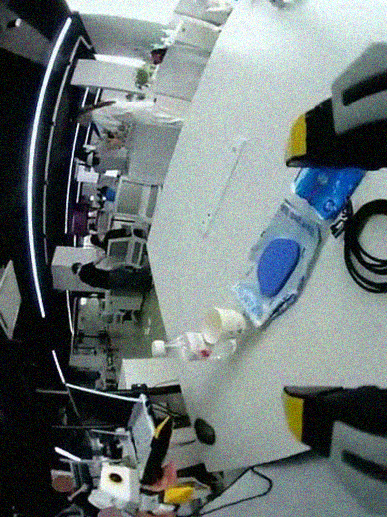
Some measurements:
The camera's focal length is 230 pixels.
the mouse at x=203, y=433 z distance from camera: 478 millimeters.
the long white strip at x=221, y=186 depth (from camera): 584 millimeters.
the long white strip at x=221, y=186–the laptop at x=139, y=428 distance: 860 millimeters.
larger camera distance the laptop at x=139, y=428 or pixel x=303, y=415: The laptop at x=139, y=428.
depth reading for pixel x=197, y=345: 414 millimeters.
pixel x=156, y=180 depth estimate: 1507 millimeters.
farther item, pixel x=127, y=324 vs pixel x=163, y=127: Pixel x=127, y=324.
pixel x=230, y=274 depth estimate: 511 millimeters.
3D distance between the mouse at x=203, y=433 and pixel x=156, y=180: 1477 millimeters.
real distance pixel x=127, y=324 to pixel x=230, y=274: 4836 millimeters.
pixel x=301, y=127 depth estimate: 80 millimeters.
